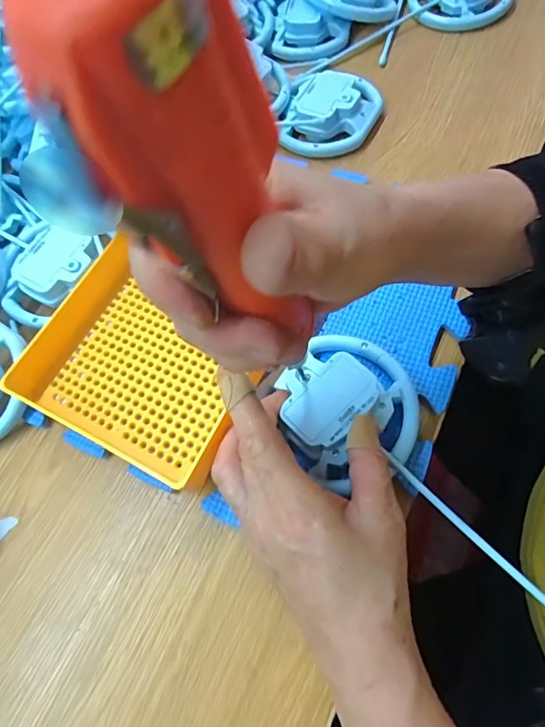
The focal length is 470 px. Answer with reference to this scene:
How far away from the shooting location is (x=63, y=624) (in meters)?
0.29

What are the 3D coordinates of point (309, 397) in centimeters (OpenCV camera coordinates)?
(2.4, 1.9, 28.9)

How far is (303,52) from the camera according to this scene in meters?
0.47

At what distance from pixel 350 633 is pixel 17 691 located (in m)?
0.20

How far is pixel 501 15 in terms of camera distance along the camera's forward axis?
460 mm

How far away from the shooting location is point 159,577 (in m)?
0.30

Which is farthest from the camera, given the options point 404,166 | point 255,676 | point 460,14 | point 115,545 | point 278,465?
point 460,14

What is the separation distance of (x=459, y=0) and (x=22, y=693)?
67.7cm

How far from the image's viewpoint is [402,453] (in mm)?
290

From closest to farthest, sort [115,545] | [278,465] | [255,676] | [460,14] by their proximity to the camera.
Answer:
[278,465], [255,676], [115,545], [460,14]

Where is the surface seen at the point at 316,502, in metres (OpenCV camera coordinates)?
(0.022, 0.064, 0.228)

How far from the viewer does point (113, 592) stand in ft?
0.98

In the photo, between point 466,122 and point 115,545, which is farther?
point 466,122

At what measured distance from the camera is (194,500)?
312mm

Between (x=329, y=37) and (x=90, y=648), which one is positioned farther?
(x=329, y=37)

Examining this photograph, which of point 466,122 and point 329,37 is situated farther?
point 329,37

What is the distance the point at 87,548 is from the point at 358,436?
186 mm

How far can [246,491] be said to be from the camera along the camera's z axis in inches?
10.21

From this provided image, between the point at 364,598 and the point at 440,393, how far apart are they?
14.2 cm

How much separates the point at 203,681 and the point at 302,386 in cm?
16.9

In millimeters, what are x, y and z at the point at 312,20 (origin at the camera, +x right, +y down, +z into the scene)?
(42, -359, 462)

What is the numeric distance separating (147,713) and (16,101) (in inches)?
18.64

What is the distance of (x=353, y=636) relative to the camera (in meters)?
0.21
